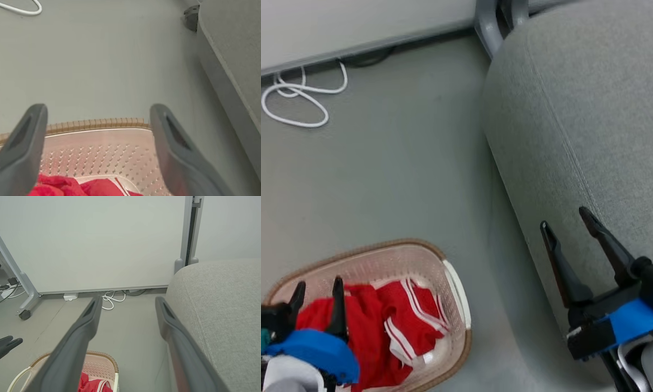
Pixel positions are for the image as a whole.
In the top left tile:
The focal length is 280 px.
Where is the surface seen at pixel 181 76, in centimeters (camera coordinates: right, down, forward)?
(11.0, -4.8, 60.7)

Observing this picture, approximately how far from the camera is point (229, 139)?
54.8 centimetres

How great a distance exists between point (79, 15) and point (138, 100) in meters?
0.253

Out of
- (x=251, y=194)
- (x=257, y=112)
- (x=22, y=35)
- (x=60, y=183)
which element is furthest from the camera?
(x=22, y=35)

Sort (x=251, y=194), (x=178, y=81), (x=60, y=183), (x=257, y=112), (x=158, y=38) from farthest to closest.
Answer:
(x=158, y=38), (x=178, y=81), (x=251, y=194), (x=257, y=112), (x=60, y=183)

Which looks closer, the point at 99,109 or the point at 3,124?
the point at 3,124

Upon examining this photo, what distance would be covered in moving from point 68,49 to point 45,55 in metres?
0.051

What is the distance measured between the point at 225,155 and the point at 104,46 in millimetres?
328

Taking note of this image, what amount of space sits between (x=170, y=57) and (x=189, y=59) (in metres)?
0.046

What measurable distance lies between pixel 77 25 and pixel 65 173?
352mm

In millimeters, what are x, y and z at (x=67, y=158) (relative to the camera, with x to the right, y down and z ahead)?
(-80, 77, 344)

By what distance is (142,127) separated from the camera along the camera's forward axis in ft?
1.061

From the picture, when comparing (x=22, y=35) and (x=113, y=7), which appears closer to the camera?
(x=22, y=35)

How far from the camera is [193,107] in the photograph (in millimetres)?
568

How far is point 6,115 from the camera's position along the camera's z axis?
0.446 m

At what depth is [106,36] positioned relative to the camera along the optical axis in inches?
23.98

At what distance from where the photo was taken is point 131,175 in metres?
0.397

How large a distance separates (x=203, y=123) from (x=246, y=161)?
0.340 feet

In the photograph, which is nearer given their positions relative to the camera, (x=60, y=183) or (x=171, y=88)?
(x=60, y=183)

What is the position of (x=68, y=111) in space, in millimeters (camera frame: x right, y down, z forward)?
(-110, 24, 482)

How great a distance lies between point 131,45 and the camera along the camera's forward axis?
615 mm

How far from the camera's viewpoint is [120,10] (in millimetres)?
668

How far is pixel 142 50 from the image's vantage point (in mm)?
615
